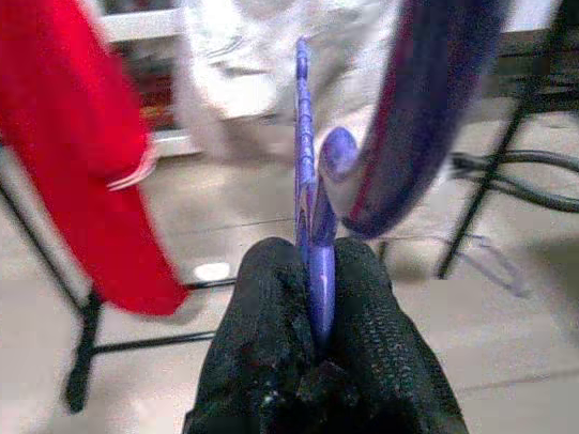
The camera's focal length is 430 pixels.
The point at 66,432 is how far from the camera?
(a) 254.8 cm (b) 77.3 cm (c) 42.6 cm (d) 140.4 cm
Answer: b
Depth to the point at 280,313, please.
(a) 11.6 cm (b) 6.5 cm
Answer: b
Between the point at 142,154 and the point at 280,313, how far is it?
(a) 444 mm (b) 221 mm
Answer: a
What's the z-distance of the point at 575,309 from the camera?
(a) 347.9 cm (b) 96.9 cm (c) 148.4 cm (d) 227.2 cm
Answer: b
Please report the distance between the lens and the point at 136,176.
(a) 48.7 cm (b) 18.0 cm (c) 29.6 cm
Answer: a
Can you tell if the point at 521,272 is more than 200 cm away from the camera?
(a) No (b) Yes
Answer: a
